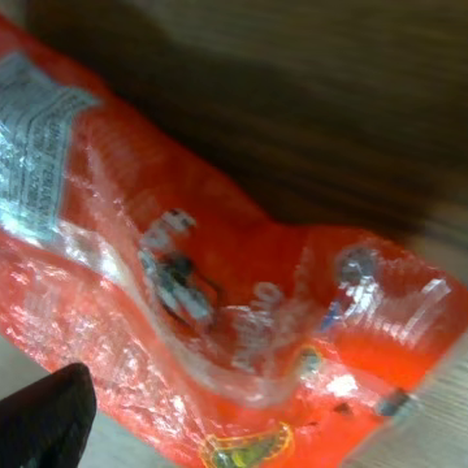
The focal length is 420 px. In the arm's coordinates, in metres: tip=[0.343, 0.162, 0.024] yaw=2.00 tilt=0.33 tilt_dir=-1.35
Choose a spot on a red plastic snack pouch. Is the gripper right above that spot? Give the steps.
Red plastic snack pouch: at (258, 330)
Spot straight below the gripper: (297, 383)
Offset right in the picture: about -0.008 m
Offset up in the picture: about 0.014 m
Picture right, in the arm's axes = (cos(yaw), sin(yaw)) = (cos(2.00), sin(2.00)) = (-0.416, 0.909)
Picture up, in the arm's axes = (-sin(yaw), cos(yaw)) = (-0.909, -0.416)
Move = offset right * picture right + offset up * picture up = -0.008 * (-0.416, 0.909) + 0.014 * (-0.909, -0.416) = (-0.009, -0.013) m
Goal = tip + move = (0.343, 0.162) + (-0.009, -0.013) = (0.334, 0.149) m
Distance to move = sqrt((-0.009)^2 + (-0.013)^2) = 0.016 m
Lined up (within 0.02 m)? 0.016 < 0.02, so yes
